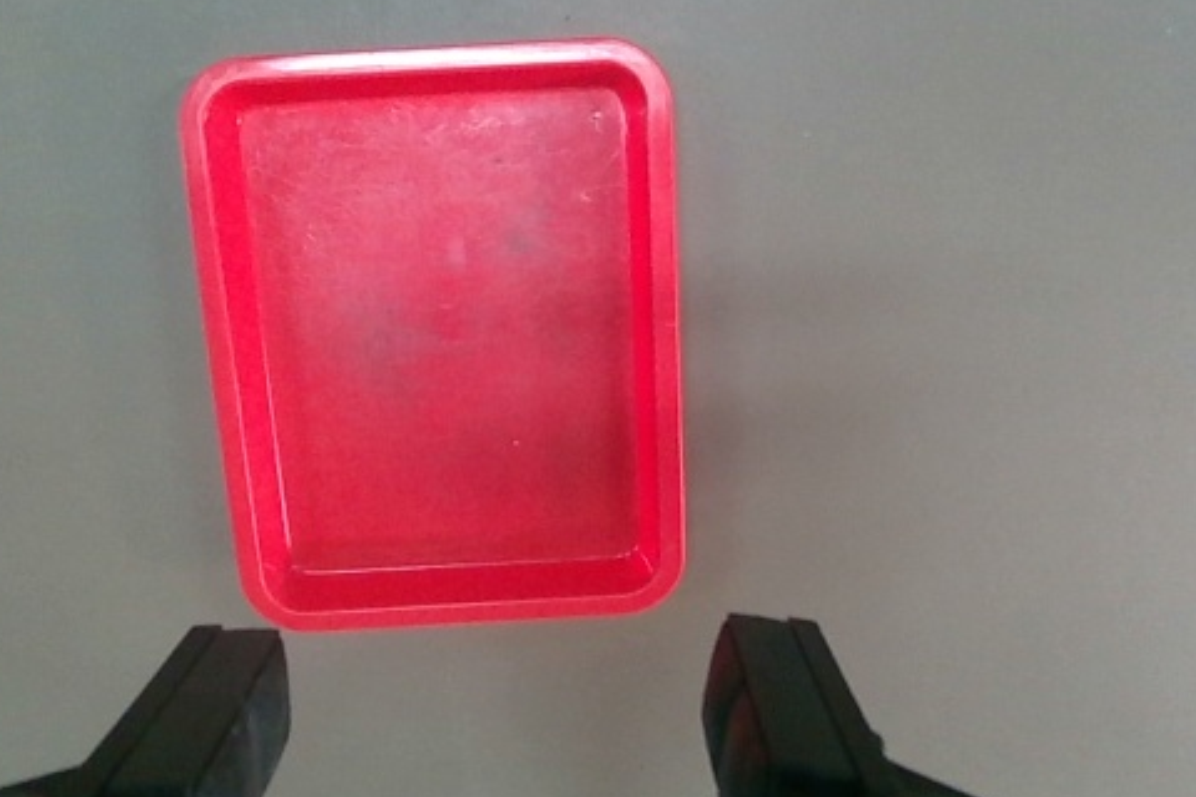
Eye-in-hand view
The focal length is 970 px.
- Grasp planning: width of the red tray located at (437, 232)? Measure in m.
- Around 0.262 m.
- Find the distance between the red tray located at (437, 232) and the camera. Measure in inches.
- Around 21.9 in.
